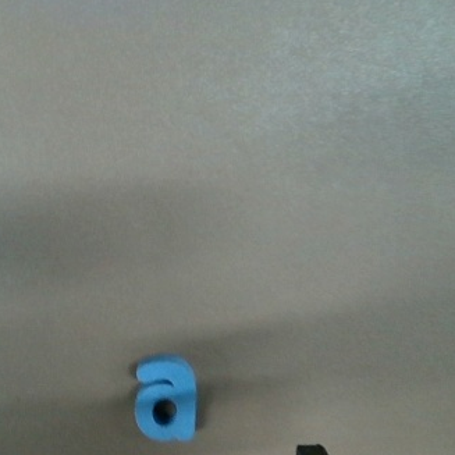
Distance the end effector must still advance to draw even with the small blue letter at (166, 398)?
Roughly 4.5cm.

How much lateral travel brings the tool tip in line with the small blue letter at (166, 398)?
Right: 0.8cm.

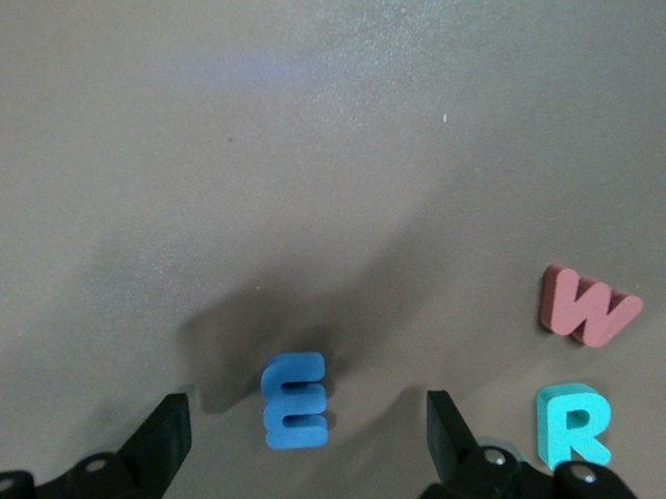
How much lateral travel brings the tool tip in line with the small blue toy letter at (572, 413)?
Right: 10.8cm.

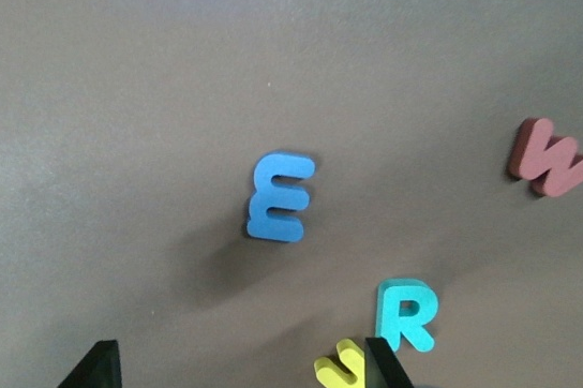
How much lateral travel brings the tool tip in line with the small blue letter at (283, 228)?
Right: 1.7cm.

